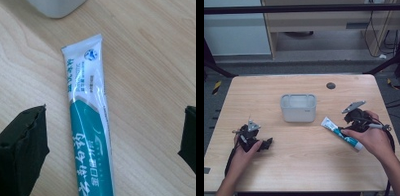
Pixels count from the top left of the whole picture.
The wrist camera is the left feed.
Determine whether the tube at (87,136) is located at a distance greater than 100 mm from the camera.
Yes
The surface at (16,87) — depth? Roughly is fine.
Approximately 210 mm
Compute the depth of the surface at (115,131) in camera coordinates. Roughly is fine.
Approximately 215 mm
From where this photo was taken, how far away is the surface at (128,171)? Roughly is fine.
Approximately 205 mm
